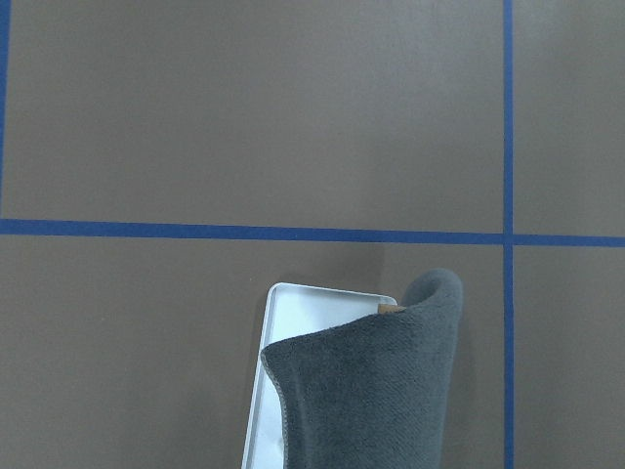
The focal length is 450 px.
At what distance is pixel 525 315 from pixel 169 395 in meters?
0.311

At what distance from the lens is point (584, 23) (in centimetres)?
44.6

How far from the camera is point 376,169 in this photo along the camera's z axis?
0.372 meters

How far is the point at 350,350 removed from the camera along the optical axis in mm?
226

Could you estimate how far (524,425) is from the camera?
1.339 ft

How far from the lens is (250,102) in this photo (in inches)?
13.47

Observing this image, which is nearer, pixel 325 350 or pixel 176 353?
pixel 325 350

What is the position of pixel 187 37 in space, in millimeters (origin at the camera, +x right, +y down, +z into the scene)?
(-91, -145, 330)

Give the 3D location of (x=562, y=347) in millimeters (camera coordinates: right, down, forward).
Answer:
(234, 103, 424)

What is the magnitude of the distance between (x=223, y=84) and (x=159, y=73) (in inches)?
1.76

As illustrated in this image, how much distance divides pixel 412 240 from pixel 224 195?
0.521 ft

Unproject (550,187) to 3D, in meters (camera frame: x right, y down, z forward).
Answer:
(0.222, -0.047, 0.425)

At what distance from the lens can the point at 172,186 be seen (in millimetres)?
323

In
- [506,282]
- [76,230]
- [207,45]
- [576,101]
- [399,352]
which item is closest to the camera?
[399,352]

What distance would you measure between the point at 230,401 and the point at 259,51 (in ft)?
0.859

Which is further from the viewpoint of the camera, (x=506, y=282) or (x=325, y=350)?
(x=506, y=282)

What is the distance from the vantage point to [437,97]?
392 millimetres

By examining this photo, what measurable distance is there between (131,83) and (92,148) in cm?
5.3

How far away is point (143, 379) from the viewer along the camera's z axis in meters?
0.313

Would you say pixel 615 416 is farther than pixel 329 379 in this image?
Yes

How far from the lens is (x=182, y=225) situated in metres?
0.324

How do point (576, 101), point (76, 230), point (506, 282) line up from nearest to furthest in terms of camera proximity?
1. point (76, 230)
2. point (506, 282)
3. point (576, 101)

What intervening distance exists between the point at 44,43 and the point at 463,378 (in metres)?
0.407
